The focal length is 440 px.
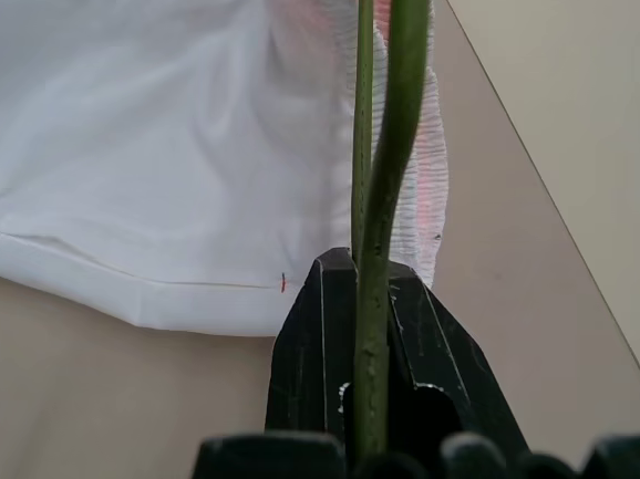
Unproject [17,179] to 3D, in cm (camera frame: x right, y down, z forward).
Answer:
(-13.8, -2.7, 19.8)

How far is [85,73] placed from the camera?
224mm

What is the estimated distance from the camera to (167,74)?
23.7 centimetres

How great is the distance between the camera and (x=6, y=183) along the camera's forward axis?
19.6 centimetres

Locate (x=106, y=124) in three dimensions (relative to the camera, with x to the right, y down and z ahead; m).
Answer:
(-0.108, -0.059, 0.222)

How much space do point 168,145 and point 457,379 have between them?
0.678 feet

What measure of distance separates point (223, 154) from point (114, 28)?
0.089 m

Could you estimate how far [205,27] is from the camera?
24.7 cm

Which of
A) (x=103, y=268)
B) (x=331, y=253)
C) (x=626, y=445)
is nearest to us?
(x=626, y=445)

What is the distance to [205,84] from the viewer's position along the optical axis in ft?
0.791

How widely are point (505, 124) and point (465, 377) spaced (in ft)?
0.989

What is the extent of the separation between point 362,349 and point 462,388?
0.014 metres

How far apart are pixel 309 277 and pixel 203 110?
0.189m

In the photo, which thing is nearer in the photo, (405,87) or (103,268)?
(405,87)

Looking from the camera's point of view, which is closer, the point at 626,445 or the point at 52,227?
the point at 626,445

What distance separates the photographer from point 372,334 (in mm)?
63

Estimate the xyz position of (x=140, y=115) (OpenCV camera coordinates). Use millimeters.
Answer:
(-94, -65, 228)

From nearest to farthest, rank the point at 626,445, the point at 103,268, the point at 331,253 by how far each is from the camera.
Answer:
the point at 626,445, the point at 331,253, the point at 103,268

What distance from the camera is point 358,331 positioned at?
6.4 cm

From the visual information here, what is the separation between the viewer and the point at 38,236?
18.7cm

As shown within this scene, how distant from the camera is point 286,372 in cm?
6.1

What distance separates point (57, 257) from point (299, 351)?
16.4cm

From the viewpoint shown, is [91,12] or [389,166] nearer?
[389,166]
